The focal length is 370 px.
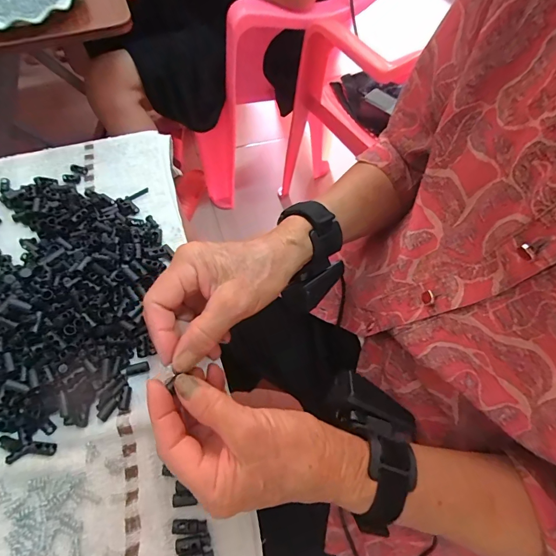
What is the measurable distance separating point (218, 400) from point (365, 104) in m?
0.736

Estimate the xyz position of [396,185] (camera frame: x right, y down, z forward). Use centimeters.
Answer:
(11.3, -9.0, 36.6)

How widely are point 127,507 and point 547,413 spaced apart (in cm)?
29.2

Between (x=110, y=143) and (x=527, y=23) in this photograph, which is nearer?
(x=527, y=23)

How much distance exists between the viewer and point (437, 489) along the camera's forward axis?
0.861 ft

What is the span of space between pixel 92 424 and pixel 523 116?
36.9cm

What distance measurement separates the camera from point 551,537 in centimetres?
25.1

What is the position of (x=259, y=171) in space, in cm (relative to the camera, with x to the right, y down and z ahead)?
(-6.4, -35.8, 123.6)

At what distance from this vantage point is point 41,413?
290 millimetres

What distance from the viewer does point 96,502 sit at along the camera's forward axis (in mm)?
276

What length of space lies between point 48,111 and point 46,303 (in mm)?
1098

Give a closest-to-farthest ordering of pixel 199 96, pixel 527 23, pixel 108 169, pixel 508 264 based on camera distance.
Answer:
pixel 527 23
pixel 508 264
pixel 108 169
pixel 199 96

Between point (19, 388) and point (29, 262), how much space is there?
0.126 metres

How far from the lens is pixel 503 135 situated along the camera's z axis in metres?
0.236

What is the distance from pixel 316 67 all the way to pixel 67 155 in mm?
493

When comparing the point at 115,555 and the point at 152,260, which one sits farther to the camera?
the point at 152,260

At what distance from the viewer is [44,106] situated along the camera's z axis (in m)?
1.086

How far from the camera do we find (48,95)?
1.077 meters

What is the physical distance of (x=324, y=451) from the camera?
9.50 inches

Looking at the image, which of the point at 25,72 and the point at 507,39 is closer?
the point at 507,39

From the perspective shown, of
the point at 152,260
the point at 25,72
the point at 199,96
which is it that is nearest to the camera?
the point at 152,260

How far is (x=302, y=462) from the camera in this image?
0.230 metres

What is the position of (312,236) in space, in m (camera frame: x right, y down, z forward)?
(0.028, -0.036, 0.314)
